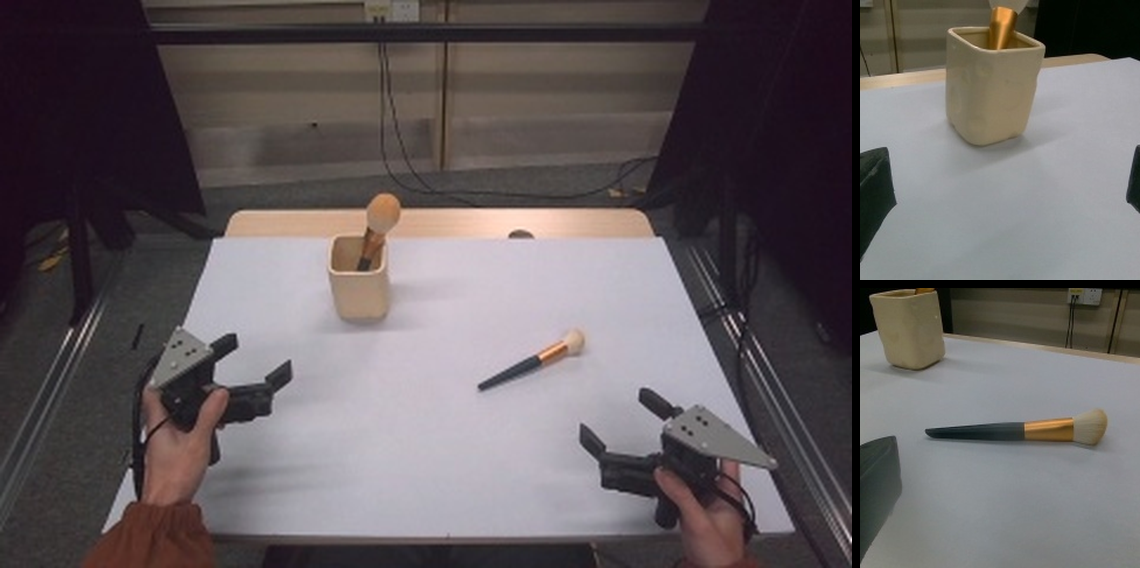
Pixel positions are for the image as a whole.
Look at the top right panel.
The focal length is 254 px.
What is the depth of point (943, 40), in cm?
153.9
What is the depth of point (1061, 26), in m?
1.424
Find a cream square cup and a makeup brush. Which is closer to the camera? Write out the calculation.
Cream square cup: at (992, 85), depth ≈ 23.5 cm
Makeup brush: at (1002, 23), depth ≈ 27.0 cm
Compare the depths: 23.5 < 27.0
Answer: cream square cup
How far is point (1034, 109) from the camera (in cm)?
37.2
